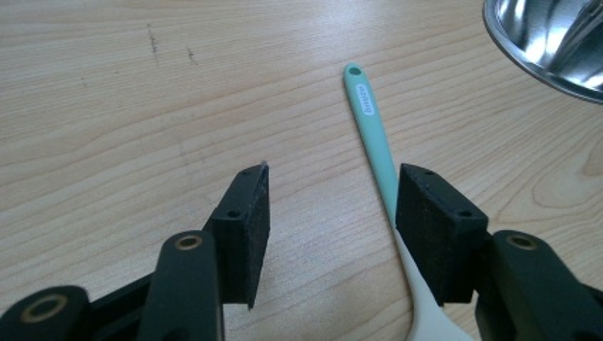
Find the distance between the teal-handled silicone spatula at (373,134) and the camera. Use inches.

About 6.7 inches.

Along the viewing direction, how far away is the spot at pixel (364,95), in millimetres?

I'd estimate 183 millimetres.

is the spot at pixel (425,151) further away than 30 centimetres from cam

no

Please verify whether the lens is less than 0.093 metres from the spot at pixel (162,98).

no

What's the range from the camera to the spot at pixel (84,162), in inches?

Around 6.2 inches.

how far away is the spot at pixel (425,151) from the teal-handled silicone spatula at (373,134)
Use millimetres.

Around 34 millimetres.

